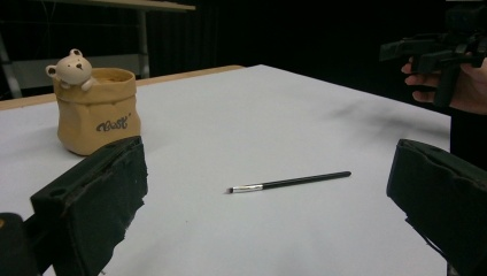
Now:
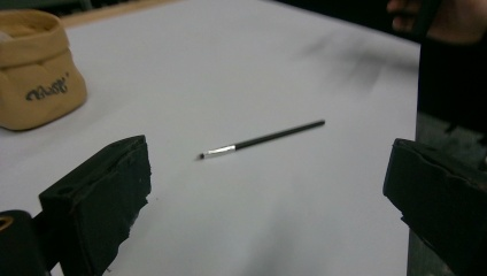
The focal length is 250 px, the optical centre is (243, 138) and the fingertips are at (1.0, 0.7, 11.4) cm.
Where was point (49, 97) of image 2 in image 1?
[113, 130]
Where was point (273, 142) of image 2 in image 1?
[299, 185]
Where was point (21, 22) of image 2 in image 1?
[105, 76]
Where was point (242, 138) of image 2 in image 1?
[270, 180]
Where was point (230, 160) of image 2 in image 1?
[256, 197]
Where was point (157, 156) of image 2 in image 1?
[192, 187]
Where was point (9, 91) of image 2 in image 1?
[87, 122]
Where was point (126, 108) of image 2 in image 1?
[171, 147]
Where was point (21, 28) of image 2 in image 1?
[104, 80]
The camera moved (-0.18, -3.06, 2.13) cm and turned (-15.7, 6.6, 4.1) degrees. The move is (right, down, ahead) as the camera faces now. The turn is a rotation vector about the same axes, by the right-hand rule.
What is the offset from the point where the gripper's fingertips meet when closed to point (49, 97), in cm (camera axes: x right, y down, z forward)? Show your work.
Match in image 1: (113, 130)
Lens distortion: small
With the camera's turn undone = (113, 130) rotated by (15.7, -6.6, -4.1) degrees = (64, 68)
Parallax in y = 68 - 97 = -29 px
Pixels from centre = 68 - 138 = -70 px
Depth = (focal length * move down - pixels from centre * move ahead) / parallax = (250 * (-3.06) - (-70) * 2.13) / (-29) = (-765 - (-149.1)) / (-29) = -615.9 / (-29) = 21.2 cm
Right of the camera ~ -16.6 cm
Down from the camera ~ -3.5 cm
From the fingertips = (right, down, depth) - fingertips = (-16.6, -3.5, 21.2) - (1.0, 0.7, 11.4) = (-17.6, -4.2, 9.8) cm
Is that point where the fingertips would close? no
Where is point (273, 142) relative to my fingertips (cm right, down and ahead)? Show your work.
Match in image 1: (299, 185)
Lens distortion: small
With the camera's turn undone = (299, 185) rotated by (15.7, -6.6, -4.1) degrees = (269, 113)
Parallax in y = 113 - 142 = -29 px
Pixels from centre = 113 - 138 = -25 px
Depth = (focal length * move down - pixels from centre * move ahead) / parallax = (250 * (-3.06) - (-25) * 2.13) / (-29) = (-765 - (-53.25)) / (-29) = -711.75 / (-29) = 24.5 cm
Right of the camera = (x - centre x) * depth / focal length = (273 - 243) * 24.5 / 250 = 2.9 cm
Down from the camera = (y - centre y) * depth / focal length = (142 - 138) * 24.5 / 250 = 0.4 cm
From the fingertips = (right, down, depth) - fingertips = (2.9, 0.4, 24.5) - (1.0, 0.7, 11.4) = (1.9, -0.3, 13.1) cm
Is that point where the fingertips would close? no
